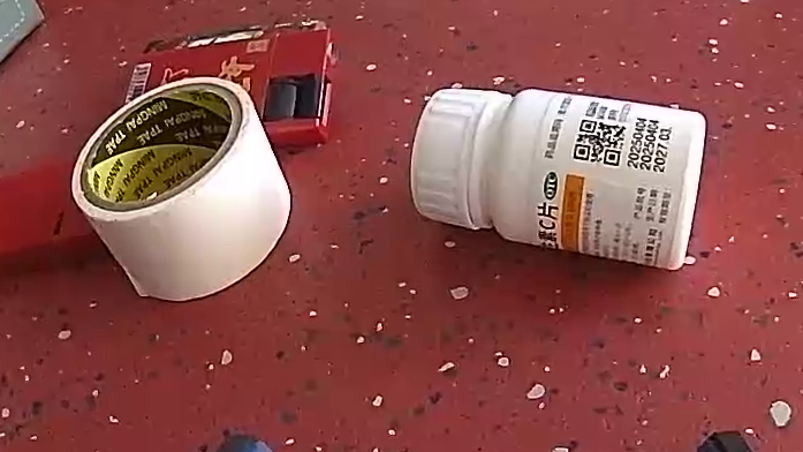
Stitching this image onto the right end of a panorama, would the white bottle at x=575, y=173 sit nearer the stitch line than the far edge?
no

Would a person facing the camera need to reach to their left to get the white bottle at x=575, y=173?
yes

